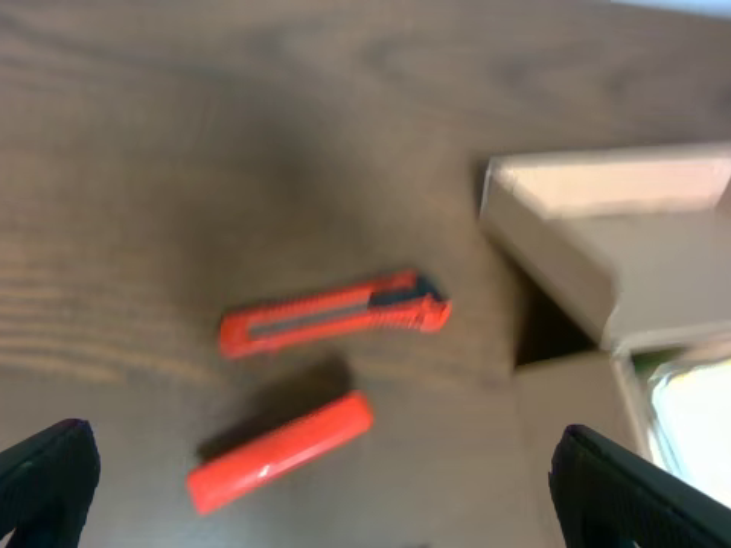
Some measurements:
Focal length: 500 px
camera range to the surface at (17, 189) (cm): 30
the surface at (716, 216)/the surface at (207, 455) farther from lens: surface at (716, 216)
the surface at (111, 471)–the surface at (142, 156) distance (cm): 20
true distance the surface at (207, 455) to the surface at (212, 306) (cm): 9
depth at the surface at (142, 156) (cm): 32
closer to camera (the surface at (111, 471) vs the surface at (542, 497)): surface at (111, 471)
